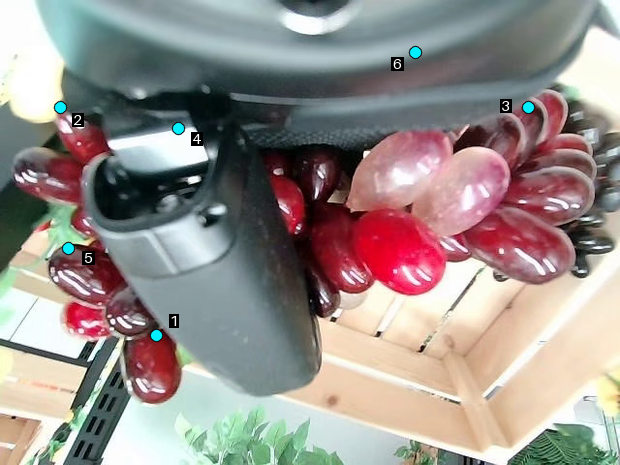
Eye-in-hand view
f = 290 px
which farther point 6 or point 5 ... Point 5
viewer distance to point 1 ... 4 inches
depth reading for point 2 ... 4 inches
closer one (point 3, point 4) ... Point 4
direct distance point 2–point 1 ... 3 inches
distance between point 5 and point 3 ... 6 inches
